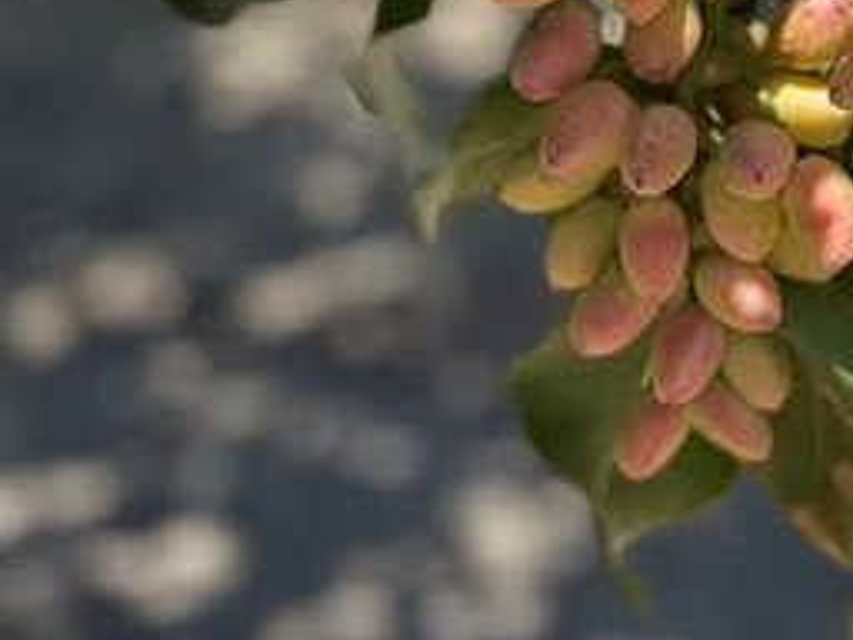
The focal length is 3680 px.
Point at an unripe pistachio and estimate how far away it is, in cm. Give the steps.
Position in the image: (818, 218)
Opposite edges: (818, 278), (821, 158)
Span in pixels = sqrt((821 - 818)^2 + (278 - 158)^2) = 120 px
True span ≈ 2.1 cm
Distance = focal length * true span / span in pixels = 3680 * 2.1 / 120 = 64.4 cm
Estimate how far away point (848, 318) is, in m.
0.681
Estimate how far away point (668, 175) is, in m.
0.661
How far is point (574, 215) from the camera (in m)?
0.684
